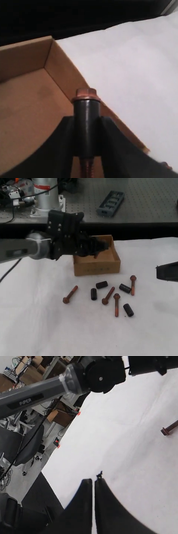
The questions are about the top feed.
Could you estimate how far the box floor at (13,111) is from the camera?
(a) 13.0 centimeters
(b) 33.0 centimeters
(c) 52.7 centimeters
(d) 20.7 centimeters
(d) 20.7 centimeters

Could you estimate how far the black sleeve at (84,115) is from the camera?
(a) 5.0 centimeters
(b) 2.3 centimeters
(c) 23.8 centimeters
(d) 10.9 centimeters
(d) 10.9 centimeters

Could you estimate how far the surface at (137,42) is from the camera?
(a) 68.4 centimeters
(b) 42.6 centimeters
(b) 42.6 centimeters

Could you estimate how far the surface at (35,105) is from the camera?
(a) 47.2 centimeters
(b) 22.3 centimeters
(b) 22.3 centimeters

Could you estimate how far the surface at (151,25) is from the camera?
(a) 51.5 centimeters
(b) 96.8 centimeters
(a) 51.5 centimeters

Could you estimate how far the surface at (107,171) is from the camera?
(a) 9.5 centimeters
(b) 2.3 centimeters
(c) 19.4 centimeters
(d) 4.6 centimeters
(a) 9.5 centimeters

